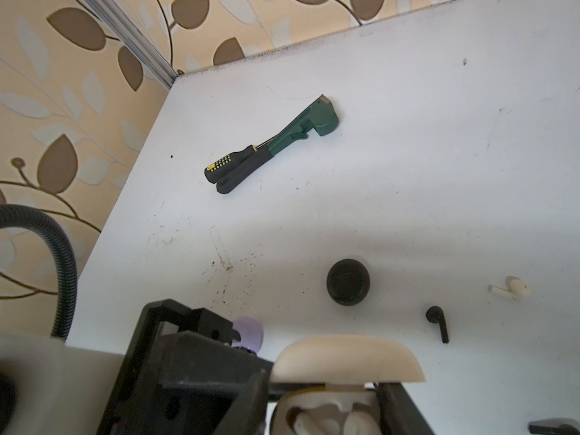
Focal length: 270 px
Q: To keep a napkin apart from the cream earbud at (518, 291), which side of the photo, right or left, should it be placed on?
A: Left.
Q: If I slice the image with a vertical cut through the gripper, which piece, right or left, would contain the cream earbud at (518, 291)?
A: Right.
